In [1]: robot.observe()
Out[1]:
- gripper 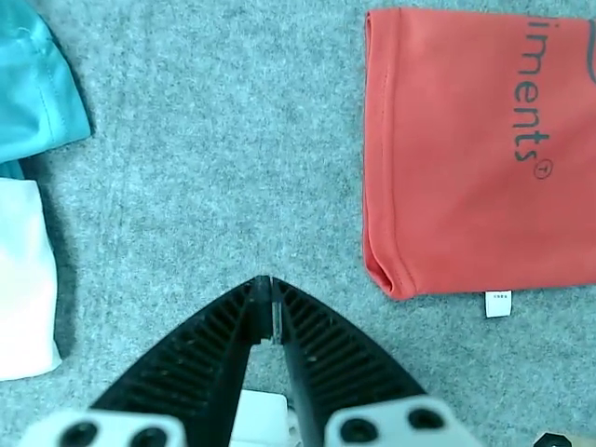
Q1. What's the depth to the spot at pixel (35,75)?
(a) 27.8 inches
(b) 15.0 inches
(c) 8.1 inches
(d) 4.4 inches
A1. c

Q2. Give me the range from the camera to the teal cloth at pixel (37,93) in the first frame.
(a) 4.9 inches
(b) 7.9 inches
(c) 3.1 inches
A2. b

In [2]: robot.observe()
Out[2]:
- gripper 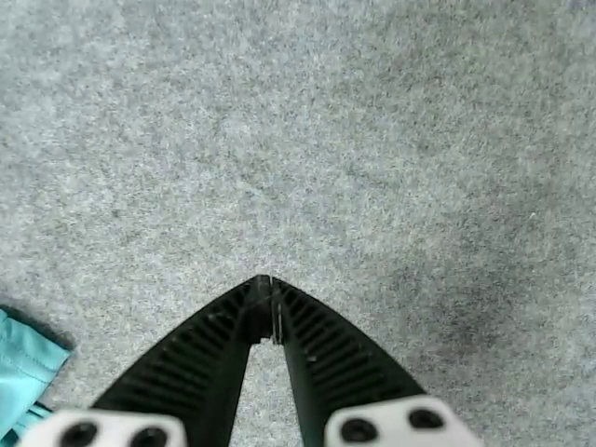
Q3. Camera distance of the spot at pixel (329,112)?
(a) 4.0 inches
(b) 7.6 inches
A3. b

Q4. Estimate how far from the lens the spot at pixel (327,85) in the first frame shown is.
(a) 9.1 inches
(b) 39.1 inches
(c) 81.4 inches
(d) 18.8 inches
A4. a

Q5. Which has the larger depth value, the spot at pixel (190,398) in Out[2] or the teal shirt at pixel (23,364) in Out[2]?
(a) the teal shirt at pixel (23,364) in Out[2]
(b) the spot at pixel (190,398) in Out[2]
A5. a

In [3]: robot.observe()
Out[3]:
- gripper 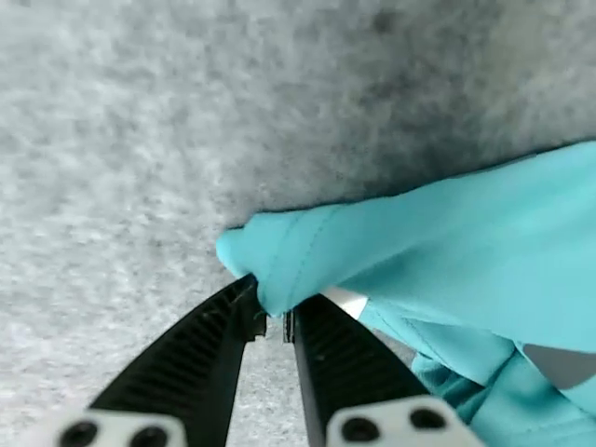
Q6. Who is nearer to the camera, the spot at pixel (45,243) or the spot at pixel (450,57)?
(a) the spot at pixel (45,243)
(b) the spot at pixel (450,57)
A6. b

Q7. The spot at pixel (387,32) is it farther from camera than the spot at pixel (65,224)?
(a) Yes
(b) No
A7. b

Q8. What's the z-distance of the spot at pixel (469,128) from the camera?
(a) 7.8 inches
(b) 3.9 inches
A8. b

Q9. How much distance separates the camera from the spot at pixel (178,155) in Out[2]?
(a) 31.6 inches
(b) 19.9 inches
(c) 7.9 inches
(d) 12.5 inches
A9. c

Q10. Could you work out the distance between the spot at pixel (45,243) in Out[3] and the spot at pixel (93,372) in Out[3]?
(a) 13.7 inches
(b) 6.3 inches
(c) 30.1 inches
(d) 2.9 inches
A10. d

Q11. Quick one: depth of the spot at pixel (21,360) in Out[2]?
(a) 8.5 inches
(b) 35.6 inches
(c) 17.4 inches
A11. a

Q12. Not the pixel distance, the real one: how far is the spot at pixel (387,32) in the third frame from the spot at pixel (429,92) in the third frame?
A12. 0.7 inches

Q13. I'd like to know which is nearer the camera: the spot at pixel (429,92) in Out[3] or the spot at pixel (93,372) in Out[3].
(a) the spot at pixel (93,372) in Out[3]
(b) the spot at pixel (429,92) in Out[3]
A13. b

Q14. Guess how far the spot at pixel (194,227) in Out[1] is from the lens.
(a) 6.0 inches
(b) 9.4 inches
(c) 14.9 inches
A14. b

